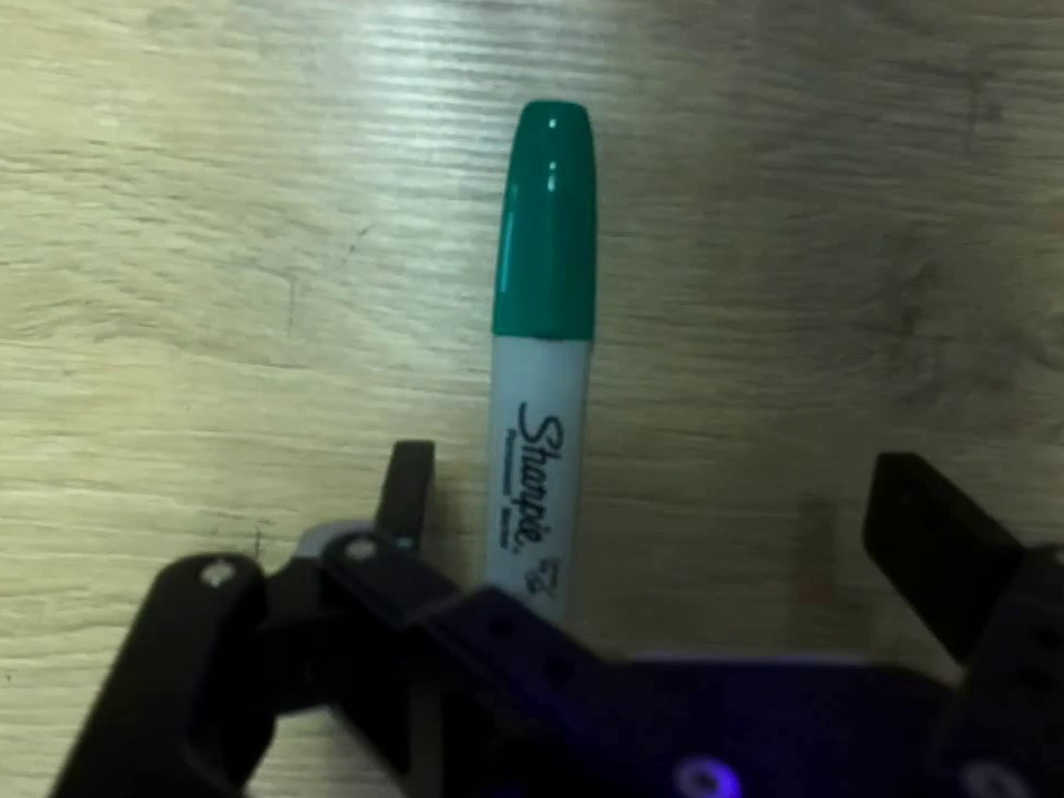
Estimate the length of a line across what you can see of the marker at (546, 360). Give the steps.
True size ≈ 2.1 cm
Opposite edges: (493, 357), (589, 364)
Apparent size = √((589 - 493)² + (364 - 357)²) = 96 px
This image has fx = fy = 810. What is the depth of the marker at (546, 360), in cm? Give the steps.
Distance from the camera = focal length · true size / apparent size = 810 · 2.1 / 96 = 17.7 cm
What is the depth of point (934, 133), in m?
0.184
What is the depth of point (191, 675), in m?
0.090
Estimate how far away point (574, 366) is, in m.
0.172
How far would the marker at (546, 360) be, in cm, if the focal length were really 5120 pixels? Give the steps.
Distance from the camera = focal length · true size / apparent size = 5120 · 2.1 / 96 = 112.0 cm
